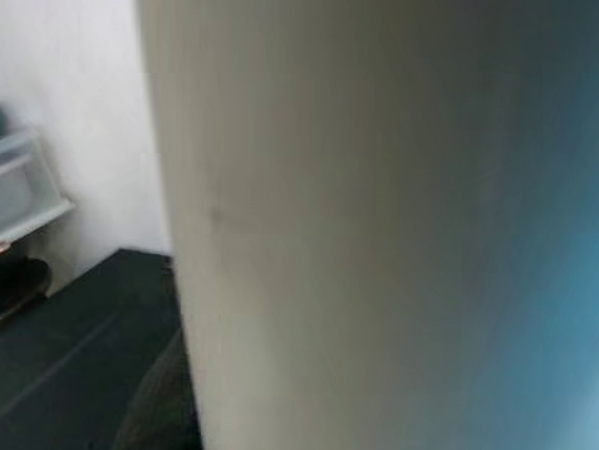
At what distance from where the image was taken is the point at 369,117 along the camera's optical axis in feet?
0.151

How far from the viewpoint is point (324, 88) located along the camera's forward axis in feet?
0.152

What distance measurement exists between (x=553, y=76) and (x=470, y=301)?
0.022 meters

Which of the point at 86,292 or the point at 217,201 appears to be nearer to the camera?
the point at 217,201

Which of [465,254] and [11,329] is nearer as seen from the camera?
[465,254]

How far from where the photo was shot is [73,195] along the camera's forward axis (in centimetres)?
92.8

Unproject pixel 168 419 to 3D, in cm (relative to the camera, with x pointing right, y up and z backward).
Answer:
(-1.8, -2.7, -7.2)

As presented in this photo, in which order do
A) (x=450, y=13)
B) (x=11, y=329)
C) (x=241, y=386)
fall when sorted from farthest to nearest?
(x=11, y=329) → (x=241, y=386) → (x=450, y=13)

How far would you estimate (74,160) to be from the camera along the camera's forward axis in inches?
34.46

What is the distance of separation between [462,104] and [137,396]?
60mm

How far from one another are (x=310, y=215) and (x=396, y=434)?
28mm

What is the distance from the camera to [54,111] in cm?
81.6

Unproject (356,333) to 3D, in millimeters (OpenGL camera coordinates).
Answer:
(6, -11, -54)

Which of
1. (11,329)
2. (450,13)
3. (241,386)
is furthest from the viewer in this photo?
(11,329)

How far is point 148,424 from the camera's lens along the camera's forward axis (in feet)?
0.234

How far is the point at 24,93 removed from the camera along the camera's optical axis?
2.683 feet

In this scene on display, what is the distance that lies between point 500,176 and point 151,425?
5.6cm

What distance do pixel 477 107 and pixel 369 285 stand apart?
20 mm

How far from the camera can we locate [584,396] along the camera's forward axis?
58 mm

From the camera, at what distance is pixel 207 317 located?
0.203 ft

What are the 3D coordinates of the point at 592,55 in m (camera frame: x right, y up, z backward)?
(0.025, 0.014, -0.043)
